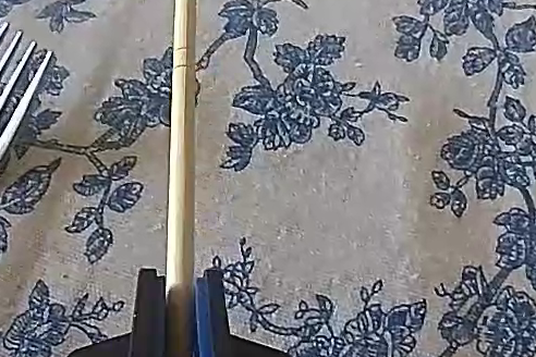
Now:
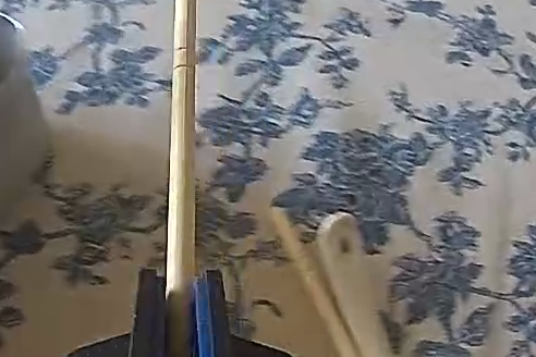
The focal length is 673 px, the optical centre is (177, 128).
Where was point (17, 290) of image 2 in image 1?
out of view
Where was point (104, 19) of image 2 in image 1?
out of view
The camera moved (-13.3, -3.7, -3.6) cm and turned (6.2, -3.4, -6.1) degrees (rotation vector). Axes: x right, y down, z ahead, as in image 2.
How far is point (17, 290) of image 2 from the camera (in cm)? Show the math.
Match in image 1: out of view, so can't triangulate
Estimated depth ~ 22.5 cm
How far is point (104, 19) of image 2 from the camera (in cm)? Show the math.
Match in image 1: out of view, so can't triangulate
Estimated depth ~ 32.8 cm
